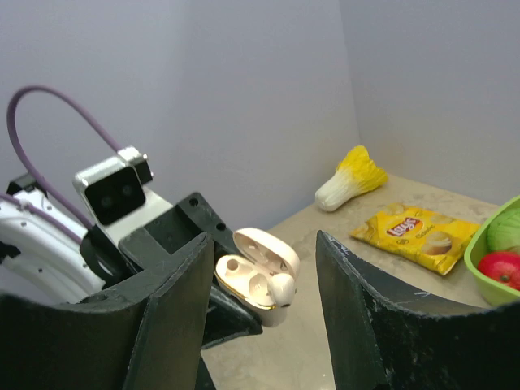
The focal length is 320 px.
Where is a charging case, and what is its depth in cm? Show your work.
Position in the image: (242, 275)
Edge pixels: (243, 303), (279, 239)
Size in pixels = √((279 − 243)² + (303 − 239)²) = 73 px
Physical size ≈ 4.2 cm
Depth = focal length × physical size / size in pixels = 320 × 4.2 / 73 = 18.4 cm
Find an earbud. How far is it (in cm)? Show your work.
Position in the image: (280, 284)
Edge pixels: (281, 273), (281, 306)
Size in pixels = 306 − 273 = 33 px
Physical size ≈ 1.8 cm
Depth = focal length × physical size / size in pixels = 320 × 1.8 / 33 = 17.5 cm
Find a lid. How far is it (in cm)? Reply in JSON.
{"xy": [264, 249], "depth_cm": 19.3}
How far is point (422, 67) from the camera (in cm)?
72.0
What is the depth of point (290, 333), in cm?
58.5
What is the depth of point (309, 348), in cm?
54.7
